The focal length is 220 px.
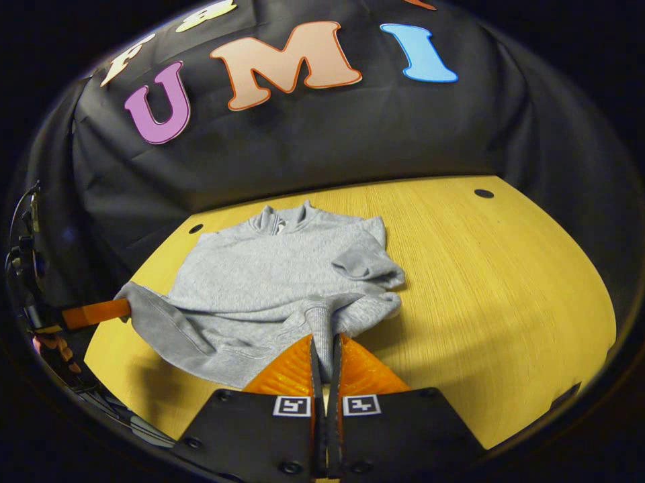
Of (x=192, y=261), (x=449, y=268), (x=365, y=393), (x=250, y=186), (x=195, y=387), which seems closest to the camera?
(x=365, y=393)

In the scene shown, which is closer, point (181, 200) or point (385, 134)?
point (385, 134)

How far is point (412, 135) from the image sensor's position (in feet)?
1.60

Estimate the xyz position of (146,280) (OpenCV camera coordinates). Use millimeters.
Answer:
(-454, 108, 411)

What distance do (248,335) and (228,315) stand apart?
0.05 meters

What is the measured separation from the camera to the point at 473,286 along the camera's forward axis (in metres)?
0.24

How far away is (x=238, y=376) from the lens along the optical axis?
17.3cm

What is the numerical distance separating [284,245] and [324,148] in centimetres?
34.1

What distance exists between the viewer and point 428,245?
12.83 inches

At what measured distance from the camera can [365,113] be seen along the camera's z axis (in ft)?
1.54

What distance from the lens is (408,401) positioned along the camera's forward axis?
0.180 ft

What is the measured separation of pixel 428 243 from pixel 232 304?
12.75 inches

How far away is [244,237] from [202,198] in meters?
0.34

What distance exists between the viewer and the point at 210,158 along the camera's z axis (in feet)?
1.80

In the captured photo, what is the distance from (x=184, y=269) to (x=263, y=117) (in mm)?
472

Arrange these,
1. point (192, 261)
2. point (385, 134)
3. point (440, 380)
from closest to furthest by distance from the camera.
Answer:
point (440, 380) < point (192, 261) < point (385, 134)

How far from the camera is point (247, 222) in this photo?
480 millimetres

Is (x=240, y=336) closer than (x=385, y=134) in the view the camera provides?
Yes

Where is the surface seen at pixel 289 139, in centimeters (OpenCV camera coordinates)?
(-9.1, -31.4, 52.3)

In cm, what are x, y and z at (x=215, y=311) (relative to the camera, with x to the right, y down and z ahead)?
(-15.6, 11.4, 27.0)

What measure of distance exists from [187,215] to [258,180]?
1.089ft

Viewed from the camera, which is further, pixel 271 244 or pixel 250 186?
pixel 250 186

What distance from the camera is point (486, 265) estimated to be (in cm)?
25.7
